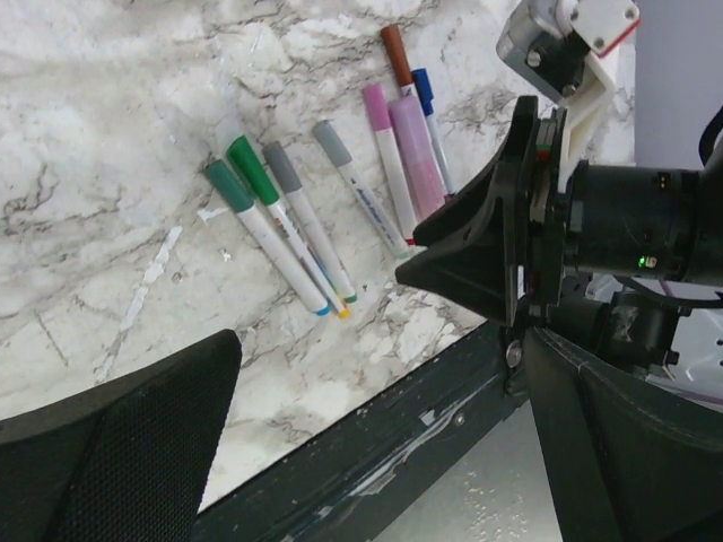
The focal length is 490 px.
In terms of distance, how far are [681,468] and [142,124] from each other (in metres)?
0.269

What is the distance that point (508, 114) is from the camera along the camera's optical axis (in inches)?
18.02

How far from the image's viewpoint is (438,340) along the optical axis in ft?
1.440

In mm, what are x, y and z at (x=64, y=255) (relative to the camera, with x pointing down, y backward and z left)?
(-7, -246, 141)

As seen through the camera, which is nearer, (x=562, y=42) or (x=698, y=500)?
(x=698, y=500)

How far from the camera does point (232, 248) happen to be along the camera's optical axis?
0.982 feet

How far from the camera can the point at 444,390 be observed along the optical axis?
454 millimetres

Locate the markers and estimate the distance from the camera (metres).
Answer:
(294, 226), 0.315 metres

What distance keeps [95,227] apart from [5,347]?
0.218 feet

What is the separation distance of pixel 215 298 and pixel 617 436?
25.2 cm

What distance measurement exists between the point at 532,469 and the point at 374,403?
0.317 metres

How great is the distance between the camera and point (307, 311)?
1.122 feet

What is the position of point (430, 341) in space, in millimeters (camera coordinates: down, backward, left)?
(63, -433, -63)

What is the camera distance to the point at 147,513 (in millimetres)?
97

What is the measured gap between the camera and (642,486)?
0.074 m

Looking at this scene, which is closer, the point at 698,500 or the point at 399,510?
the point at 698,500

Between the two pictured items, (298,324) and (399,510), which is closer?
(298,324)

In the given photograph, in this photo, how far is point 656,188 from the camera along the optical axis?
0.714 ft
